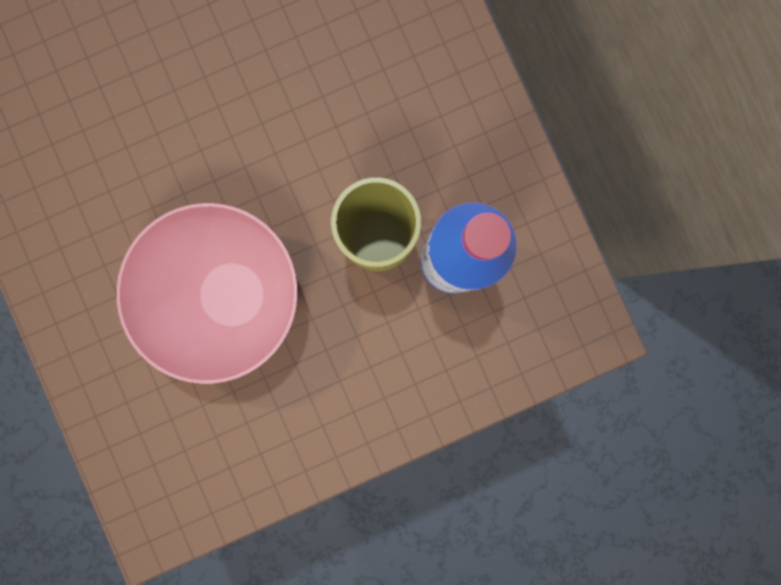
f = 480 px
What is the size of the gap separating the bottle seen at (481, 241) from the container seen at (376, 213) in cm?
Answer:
Roughly 0.9 centimetres
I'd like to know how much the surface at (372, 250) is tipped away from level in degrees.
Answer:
Roughly 0 deg
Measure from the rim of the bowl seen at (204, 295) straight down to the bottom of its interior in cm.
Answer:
Roughly 6.6 centimetres
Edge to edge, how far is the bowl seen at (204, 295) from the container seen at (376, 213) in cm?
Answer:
Roughly 4.5 centimetres
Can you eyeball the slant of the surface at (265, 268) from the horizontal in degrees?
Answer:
Roughly 48 deg
